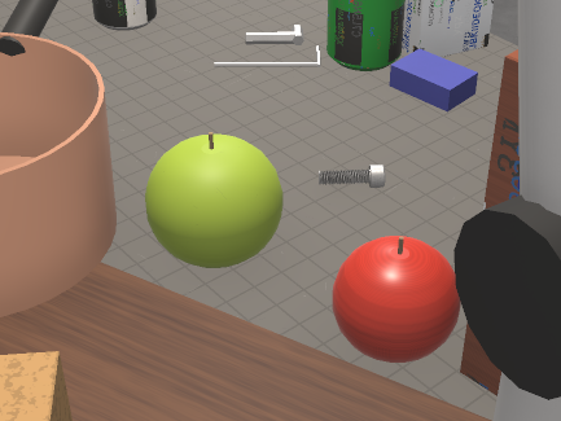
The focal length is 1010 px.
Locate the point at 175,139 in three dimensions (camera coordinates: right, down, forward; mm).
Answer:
(-75, -51, 724)

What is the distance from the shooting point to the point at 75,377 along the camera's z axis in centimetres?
54.0

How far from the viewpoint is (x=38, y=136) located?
27.05 inches

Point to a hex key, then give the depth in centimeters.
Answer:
(274,64), 80.7 centimeters

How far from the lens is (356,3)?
762mm

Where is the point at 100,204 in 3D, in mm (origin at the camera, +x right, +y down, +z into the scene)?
(-106, -4, 599)

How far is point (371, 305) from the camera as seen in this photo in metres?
0.509

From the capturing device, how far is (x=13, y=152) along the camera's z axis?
0.698m

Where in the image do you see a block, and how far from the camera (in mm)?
(433, 79), 754 mm

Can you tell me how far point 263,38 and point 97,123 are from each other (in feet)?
0.953

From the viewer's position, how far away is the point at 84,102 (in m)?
0.642

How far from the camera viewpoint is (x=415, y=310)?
506 millimetres

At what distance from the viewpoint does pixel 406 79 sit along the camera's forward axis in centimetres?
76.8
